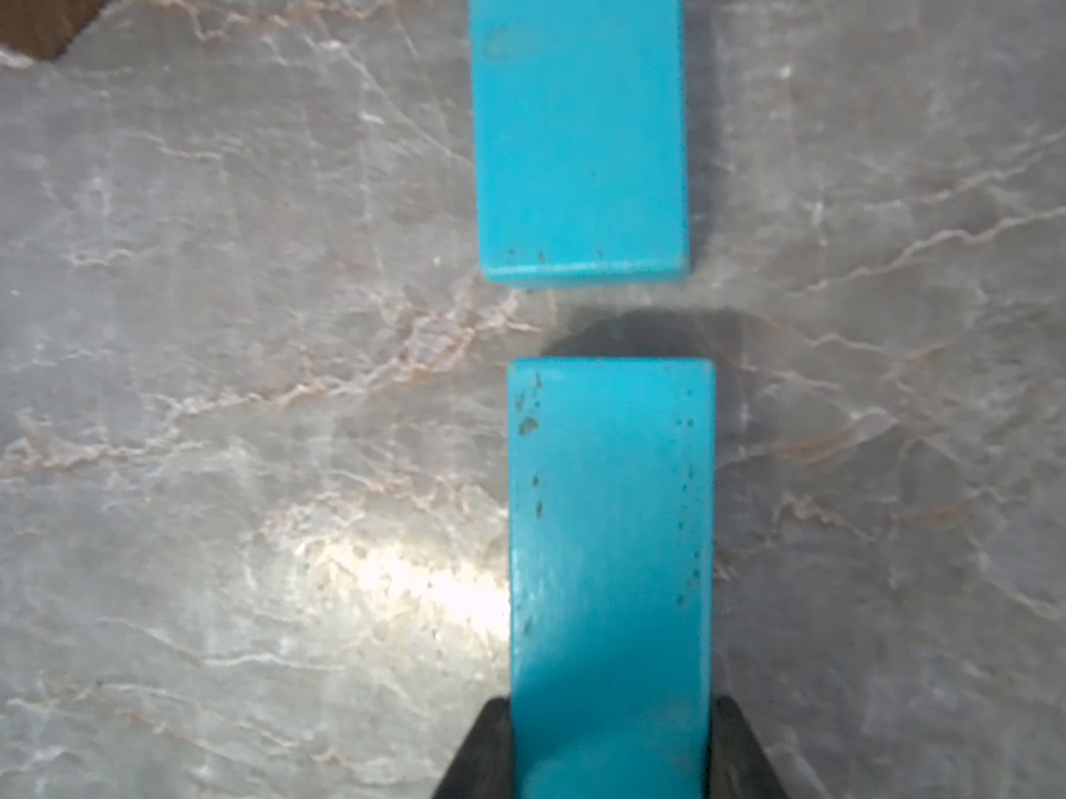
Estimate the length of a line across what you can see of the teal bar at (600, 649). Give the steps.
Actual span ≈ 2.7 cm
Opposite edges: (511, 649), (709, 649)
Span in the image = 709 - 511 = 198 px
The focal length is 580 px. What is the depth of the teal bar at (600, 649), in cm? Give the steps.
Distance = focal length · actual span / span in the image = 580 · 2.7 / 198 = 7.9 cm
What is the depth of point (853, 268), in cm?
8.9
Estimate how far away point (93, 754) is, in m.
0.118
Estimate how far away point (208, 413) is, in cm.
10.7
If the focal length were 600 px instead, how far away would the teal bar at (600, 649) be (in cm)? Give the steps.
Distance = focal length · actual span / span in the image = 600 · 2.7 / 198 = 8.2 cm
